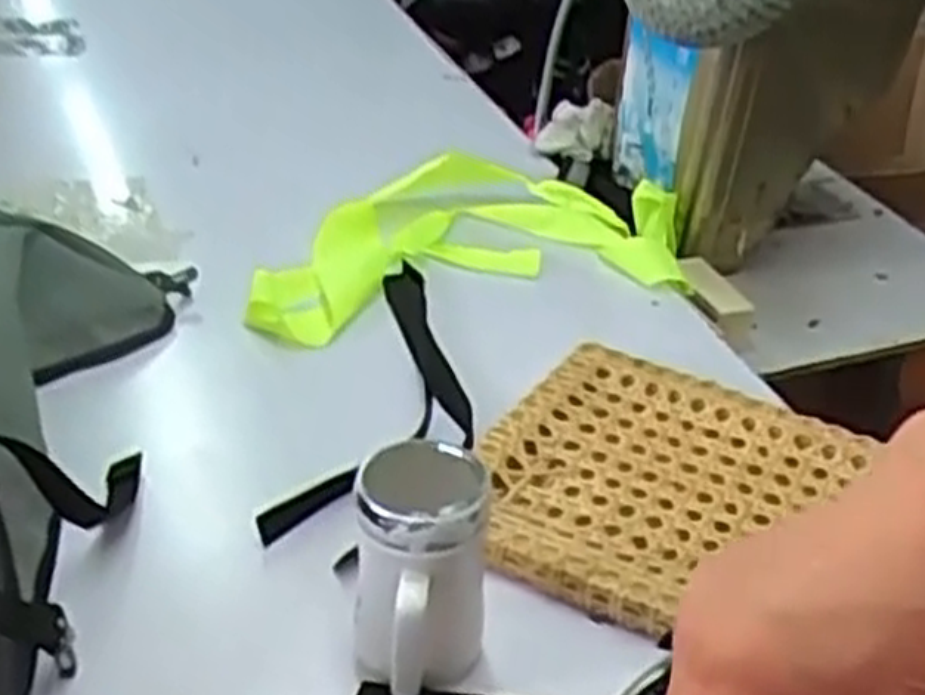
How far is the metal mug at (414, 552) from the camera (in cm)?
67.2
